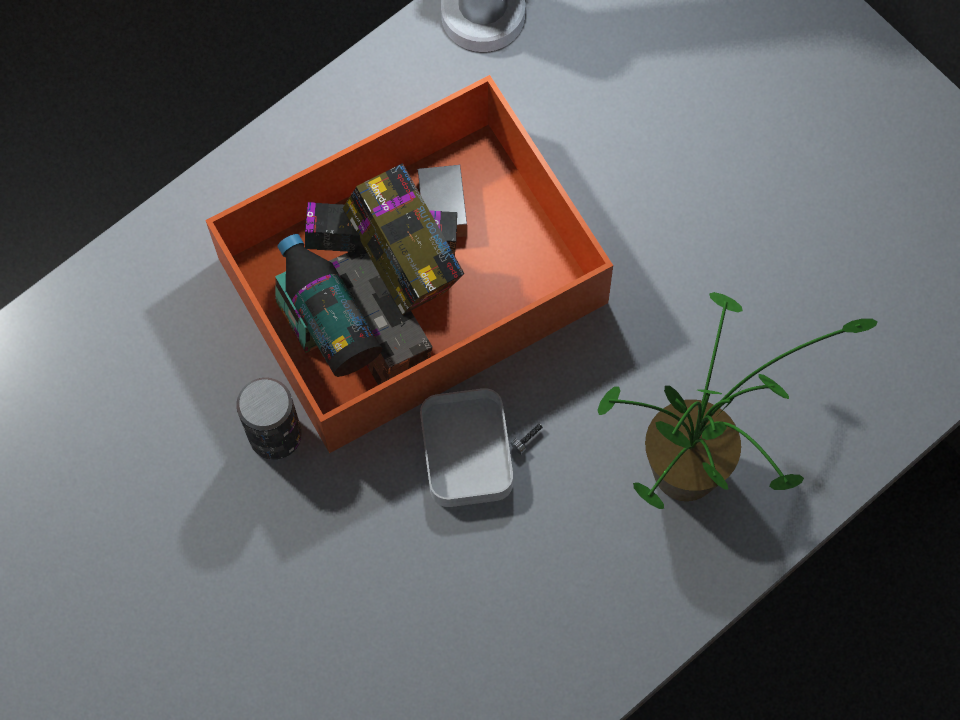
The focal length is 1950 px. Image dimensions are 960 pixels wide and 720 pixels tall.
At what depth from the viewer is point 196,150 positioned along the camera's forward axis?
3570 millimetres

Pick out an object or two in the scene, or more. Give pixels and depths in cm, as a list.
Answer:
- bottle (327,309): 230.9 cm

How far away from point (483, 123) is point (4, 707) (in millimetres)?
945

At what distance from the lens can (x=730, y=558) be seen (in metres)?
2.346

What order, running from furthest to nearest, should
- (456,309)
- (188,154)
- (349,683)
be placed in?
(188,154), (456,309), (349,683)

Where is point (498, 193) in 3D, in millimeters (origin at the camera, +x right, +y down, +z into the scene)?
(24, -215, 2516)

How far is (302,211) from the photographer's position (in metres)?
2.484

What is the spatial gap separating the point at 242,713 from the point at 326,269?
1.749 feet

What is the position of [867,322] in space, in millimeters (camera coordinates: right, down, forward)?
(410, -40, 2061)

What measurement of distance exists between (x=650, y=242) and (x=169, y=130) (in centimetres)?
137.4

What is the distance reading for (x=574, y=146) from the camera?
8.339 feet

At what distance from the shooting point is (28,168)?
356.1 cm

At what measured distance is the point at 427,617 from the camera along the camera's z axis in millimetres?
2325

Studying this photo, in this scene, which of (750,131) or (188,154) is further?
(188,154)

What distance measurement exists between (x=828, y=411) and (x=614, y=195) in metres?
0.392

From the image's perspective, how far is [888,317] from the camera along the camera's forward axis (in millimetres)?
2453

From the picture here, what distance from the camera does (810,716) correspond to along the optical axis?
3.194 metres

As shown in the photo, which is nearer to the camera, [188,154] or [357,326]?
[357,326]
